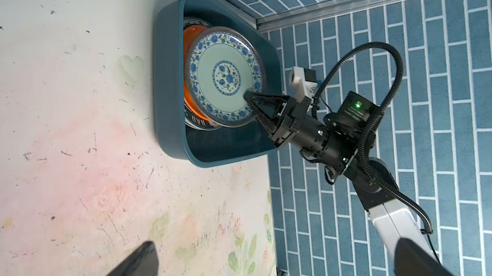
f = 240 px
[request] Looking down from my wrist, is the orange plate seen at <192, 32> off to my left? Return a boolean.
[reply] true
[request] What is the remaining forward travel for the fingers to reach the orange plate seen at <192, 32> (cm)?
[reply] That'd be 32.1 cm.
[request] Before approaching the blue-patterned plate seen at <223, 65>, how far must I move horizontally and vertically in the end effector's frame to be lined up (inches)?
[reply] Move 3.6 in to the left and 1.6 in down.
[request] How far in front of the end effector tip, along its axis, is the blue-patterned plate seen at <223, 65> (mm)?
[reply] I'd say 339 mm.
